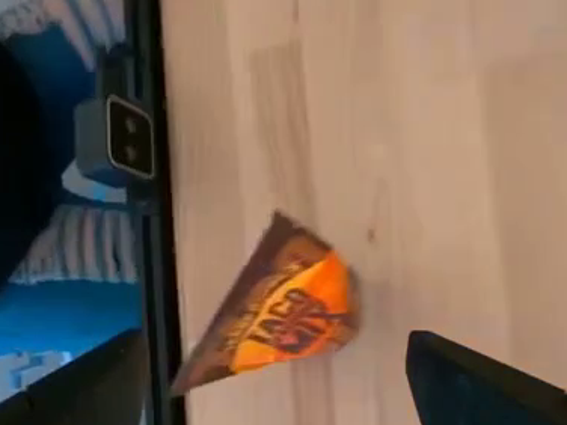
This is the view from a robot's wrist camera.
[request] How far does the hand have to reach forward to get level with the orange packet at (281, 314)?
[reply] ~98 mm
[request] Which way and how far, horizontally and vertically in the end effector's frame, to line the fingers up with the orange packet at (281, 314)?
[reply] 9 mm to the right, 38 mm down
